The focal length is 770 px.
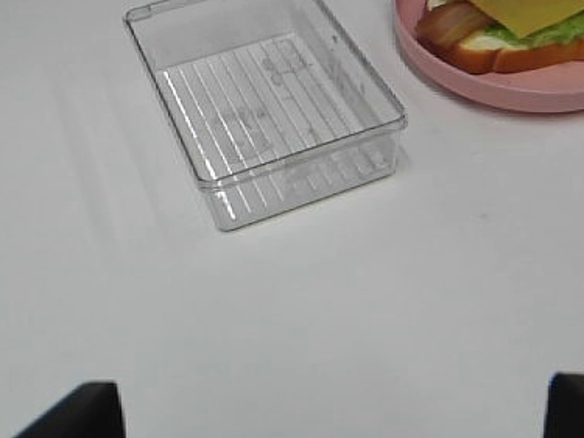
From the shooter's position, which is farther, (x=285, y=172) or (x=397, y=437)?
(x=285, y=172)

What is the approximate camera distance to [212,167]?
0.511 m

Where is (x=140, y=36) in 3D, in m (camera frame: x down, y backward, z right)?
(-0.130, -0.560, -0.108)

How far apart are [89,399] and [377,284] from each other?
0.339m

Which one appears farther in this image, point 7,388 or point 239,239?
point 239,239

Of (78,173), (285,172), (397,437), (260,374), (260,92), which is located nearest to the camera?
(397,437)

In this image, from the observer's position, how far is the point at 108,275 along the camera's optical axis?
1.505 ft

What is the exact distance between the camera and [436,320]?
1.375 feet

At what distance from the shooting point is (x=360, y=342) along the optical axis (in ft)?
1.359

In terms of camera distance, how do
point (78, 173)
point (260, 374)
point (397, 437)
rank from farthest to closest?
point (78, 173) > point (260, 374) > point (397, 437)

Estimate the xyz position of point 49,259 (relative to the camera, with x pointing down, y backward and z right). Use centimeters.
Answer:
(2.4, -47.0, -14.5)

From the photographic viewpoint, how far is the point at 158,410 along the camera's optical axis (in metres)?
0.397

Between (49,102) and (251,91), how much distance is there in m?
0.146

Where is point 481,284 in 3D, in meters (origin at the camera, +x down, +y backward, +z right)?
(0.037, -0.432, 0.108)

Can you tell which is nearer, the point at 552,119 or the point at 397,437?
the point at 397,437

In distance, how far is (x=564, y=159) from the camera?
0.493 meters

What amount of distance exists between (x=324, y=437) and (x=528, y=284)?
147 millimetres

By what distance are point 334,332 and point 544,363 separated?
112 millimetres

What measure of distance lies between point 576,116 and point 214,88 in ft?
0.841

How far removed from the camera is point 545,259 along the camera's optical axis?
44.0cm

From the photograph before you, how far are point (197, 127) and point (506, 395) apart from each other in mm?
278

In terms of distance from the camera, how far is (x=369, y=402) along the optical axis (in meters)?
0.389

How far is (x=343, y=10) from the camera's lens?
2.029ft
